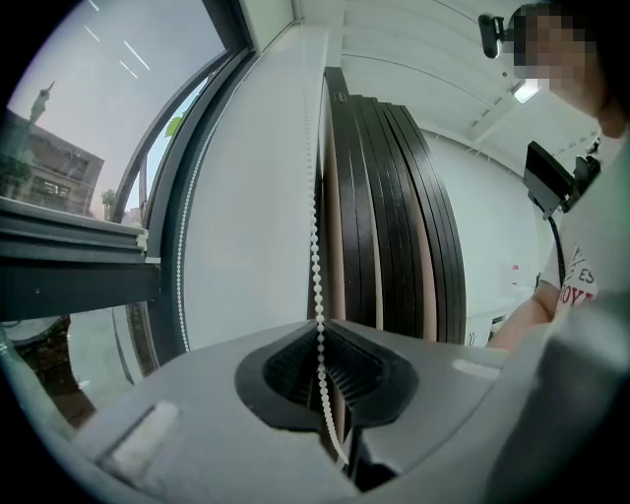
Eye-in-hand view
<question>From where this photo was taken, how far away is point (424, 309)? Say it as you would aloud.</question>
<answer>thirty-six centimetres</answer>
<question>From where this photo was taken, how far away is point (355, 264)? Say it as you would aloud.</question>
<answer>twenty-seven centimetres</answer>
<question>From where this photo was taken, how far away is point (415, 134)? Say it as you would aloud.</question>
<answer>forty centimetres</answer>
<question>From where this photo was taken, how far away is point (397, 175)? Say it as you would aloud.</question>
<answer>thirty-nine centimetres</answer>
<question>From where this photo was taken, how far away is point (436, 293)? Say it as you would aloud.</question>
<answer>thirty-six centimetres</answer>
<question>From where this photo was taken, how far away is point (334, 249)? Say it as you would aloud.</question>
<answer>twenty-nine centimetres</answer>
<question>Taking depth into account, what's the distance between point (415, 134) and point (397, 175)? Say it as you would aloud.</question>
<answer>twenty-four centimetres</answer>
